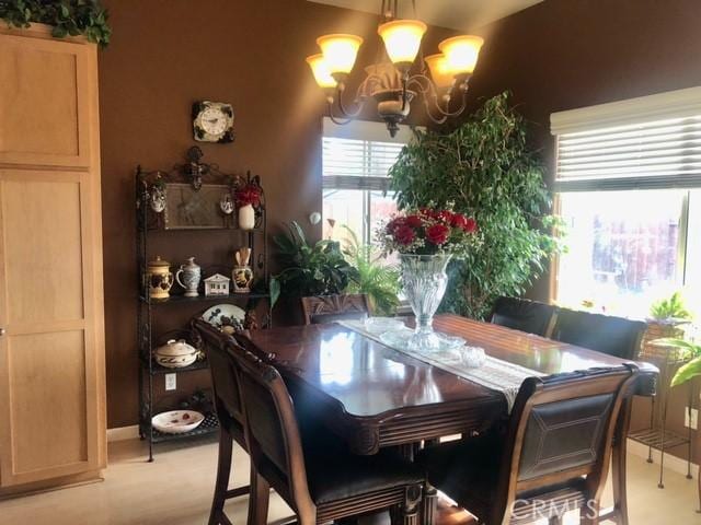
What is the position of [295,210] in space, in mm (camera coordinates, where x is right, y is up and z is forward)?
(-387, 364, 4125)

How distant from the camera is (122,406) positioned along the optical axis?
3705mm

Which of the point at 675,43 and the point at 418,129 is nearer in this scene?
the point at 675,43

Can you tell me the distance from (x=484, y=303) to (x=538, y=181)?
90 cm

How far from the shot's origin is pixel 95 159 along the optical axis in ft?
9.81

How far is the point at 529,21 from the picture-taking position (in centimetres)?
414

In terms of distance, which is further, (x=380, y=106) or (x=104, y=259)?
(x=104, y=259)

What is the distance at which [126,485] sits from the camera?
3086mm

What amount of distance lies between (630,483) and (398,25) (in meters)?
2.61

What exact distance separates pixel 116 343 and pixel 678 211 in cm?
344

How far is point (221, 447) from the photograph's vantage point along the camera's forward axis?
100 inches

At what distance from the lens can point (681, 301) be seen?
3.22 metres

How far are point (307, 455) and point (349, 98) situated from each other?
288cm

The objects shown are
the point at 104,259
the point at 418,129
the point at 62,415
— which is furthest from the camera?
the point at 418,129

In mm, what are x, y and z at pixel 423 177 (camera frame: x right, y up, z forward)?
(491, 572, 3979)

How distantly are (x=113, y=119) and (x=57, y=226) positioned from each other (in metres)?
0.91

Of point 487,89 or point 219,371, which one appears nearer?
point 219,371

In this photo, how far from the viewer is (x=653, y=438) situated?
327 centimetres

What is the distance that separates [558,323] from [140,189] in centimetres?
246

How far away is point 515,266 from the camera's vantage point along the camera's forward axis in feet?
12.7

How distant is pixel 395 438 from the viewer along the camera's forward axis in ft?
5.83

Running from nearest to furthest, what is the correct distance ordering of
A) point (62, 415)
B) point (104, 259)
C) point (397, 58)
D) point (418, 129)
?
point (397, 58)
point (62, 415)
point (104, 259)
point (418, 129)

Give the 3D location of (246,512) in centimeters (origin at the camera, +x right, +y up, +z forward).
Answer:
(-50, -120, 283)
